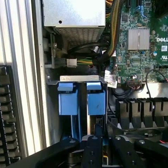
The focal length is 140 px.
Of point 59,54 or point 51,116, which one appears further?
point 59,54

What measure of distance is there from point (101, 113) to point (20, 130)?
247 millimetres

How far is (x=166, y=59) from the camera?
28.7cm

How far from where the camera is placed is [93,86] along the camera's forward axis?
0.16 meters

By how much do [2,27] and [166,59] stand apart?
360 mm

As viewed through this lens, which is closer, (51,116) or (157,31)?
(51,116)

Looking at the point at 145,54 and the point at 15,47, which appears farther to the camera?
the point at 15,47

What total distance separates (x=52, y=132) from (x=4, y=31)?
10.14 inches

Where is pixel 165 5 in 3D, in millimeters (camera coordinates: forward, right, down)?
(221, 136, -131)

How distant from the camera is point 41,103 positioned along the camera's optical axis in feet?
0.49

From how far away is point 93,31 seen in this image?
16.2 cm

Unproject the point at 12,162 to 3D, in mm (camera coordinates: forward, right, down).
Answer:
(323, -164, 180)

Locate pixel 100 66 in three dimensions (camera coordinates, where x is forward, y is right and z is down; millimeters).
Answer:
(247, 29, -30)

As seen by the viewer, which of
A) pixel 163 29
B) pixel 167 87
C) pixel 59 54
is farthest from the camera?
pixel 167 87

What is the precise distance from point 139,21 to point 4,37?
0.29 meters

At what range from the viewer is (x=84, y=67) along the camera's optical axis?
249 millimetres

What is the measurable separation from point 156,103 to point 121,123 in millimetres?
70

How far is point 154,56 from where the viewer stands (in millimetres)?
285

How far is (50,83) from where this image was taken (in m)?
0.16

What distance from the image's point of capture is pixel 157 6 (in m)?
0.25

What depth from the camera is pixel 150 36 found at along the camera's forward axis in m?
0.28

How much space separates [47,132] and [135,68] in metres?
0.22

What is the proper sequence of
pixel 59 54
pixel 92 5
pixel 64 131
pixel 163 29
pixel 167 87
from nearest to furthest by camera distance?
pixel 92 5 → pixel 59 54 → pixel 64 131 → pixel 163 29 → pixel 167 87
